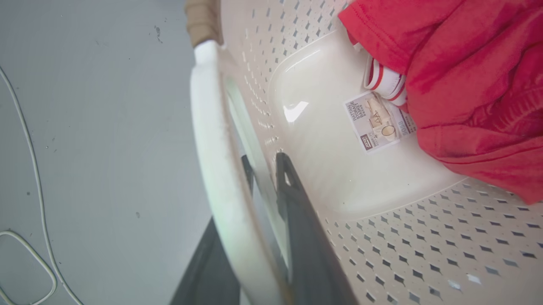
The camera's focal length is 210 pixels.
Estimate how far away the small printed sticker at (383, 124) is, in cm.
27.3
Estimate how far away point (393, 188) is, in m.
0.26
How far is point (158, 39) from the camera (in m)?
0.39
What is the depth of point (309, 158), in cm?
27.8
